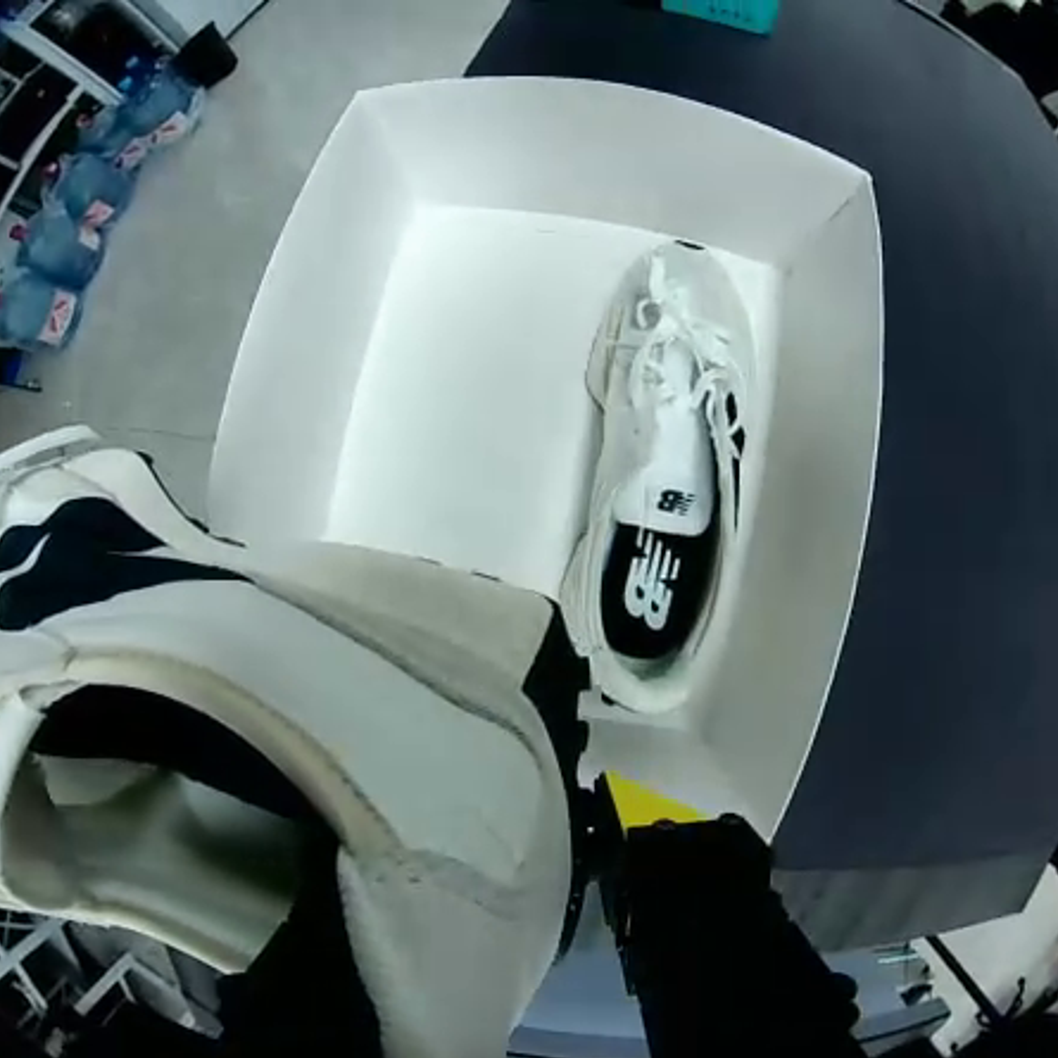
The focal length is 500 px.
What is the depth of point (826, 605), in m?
0.213
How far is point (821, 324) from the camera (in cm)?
24.2
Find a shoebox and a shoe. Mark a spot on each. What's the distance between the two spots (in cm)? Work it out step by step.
Shoebox: at (410, 414), depth ≈ 33.1 cm
Shoe: at (669, 367), depth ≈ 24.0 cm
Gap across the image ≈ 15.9 cm
Depth gap = 33.1 − 24.0 = 9.1 cm
Total distance = √(gap across the image² + depth gap²) = √(15.9² + 9.1²) = 18.3 cm
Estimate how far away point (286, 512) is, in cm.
28.1
